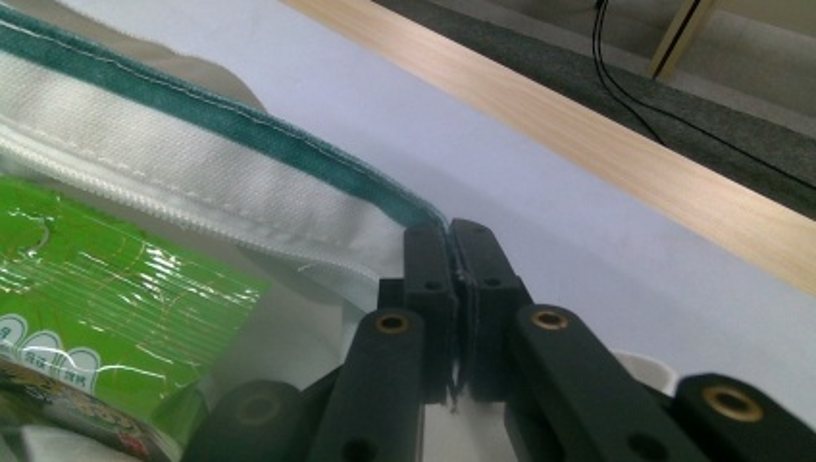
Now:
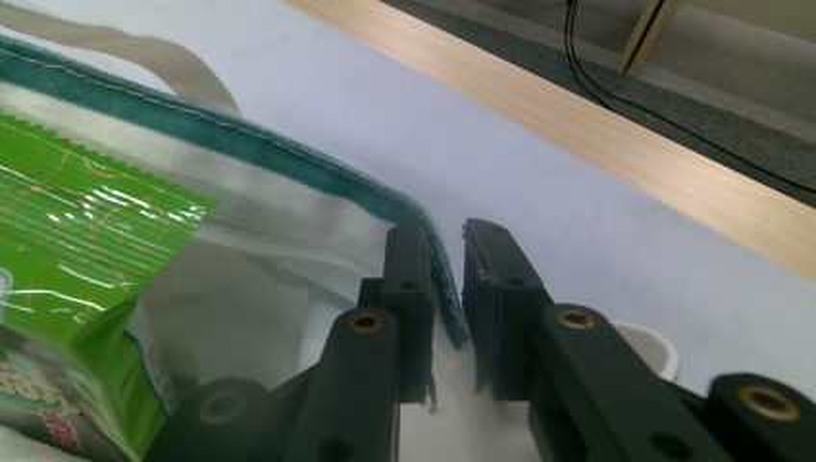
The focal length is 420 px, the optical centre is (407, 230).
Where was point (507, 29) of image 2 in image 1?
[533, 34]
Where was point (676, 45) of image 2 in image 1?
[708, 50]
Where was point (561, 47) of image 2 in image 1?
[588, 52]
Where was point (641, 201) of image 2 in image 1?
[669, 227]
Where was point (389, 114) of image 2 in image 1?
[425, 137]
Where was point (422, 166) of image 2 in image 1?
[456, 189]
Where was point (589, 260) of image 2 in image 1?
[617, 286]
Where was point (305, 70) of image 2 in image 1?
[344, 93]
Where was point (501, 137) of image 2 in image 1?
[532, 162]
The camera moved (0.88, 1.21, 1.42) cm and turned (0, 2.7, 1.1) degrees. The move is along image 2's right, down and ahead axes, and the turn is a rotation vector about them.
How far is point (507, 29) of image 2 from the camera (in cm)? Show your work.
Same point in image 1: (533, 34)
Lens distortion: small
Without the rotation = (533, 34) rotated by (0, -2.7, -1.1) degrees = (508, 34)
Shift in y = 34 - 29 = 5 px, too small to triangulate
Estimated depth ≈ 145.7 cm
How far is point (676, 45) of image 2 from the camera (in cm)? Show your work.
Same point in image 1: (708, 50)
Lens distortion: small
Without the rotation = (708, 50) rotated by (0, -2.7, -1.1) degrees = (676, 50)
Shift in y = 50 - 45 = 5 px, too small to triangulate
Estimated depth ≈ 133.4 cm
